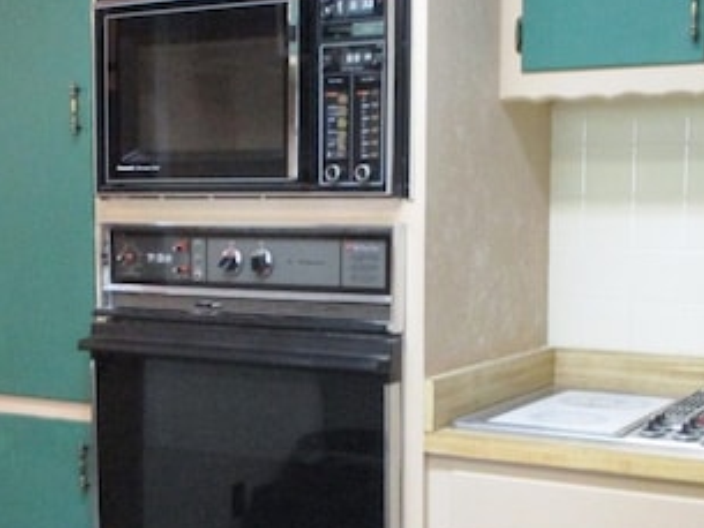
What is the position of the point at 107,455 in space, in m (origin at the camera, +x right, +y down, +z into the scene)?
(-0.47, 0.37, 2.31)

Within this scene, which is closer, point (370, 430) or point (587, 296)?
point (370, 430)

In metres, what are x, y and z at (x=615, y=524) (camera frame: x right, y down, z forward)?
(0.42, 0.41, 1.88)

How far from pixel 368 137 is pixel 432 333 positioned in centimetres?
35

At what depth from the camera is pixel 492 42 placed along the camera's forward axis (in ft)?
7.40

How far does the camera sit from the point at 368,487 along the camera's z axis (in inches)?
80.2

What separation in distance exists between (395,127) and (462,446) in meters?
0.54

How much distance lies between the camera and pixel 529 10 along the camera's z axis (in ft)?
7.38

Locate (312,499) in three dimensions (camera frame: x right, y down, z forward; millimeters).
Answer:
(-68, 410, 2081)

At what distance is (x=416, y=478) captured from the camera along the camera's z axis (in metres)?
2.04

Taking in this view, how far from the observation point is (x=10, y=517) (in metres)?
2.49

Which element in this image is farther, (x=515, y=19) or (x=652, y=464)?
(x=515, y=19)

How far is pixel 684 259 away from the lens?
96.1 inches

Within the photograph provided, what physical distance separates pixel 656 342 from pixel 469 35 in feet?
2.53

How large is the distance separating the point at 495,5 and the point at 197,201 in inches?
25.9

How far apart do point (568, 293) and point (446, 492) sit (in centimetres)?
69

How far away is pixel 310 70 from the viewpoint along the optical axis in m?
2.08

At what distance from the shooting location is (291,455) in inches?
82.4

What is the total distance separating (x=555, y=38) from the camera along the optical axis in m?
2.23

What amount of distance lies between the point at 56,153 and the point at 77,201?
11cm

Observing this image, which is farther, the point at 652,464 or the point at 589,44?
the point at 589,44
